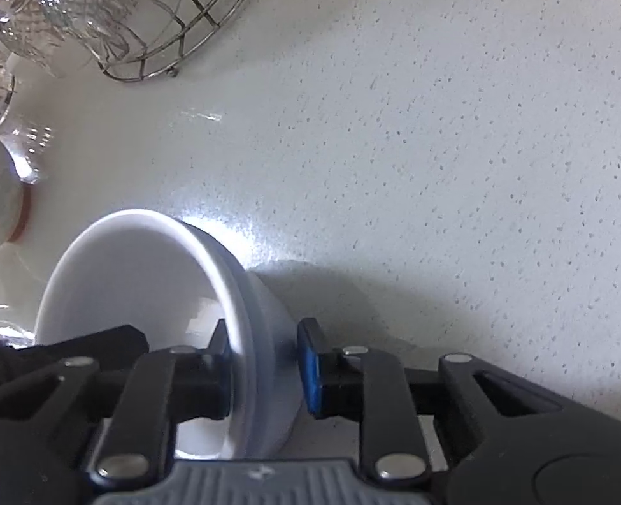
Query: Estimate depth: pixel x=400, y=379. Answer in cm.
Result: 8.6 cm.
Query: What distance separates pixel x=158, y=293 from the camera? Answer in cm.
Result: 17.5 cm.
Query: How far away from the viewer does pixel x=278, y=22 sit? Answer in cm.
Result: 23.0 cm.
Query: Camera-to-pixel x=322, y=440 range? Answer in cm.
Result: 17.6 cm.
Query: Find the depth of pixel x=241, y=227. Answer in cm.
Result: 21.6 cm.
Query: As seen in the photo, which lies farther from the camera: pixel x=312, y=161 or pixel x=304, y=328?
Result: Pixel x=312, y=161.
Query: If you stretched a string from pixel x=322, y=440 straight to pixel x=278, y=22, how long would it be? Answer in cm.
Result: 20.5 cm.
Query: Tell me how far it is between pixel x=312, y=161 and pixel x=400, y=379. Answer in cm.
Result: 13.4 cm.
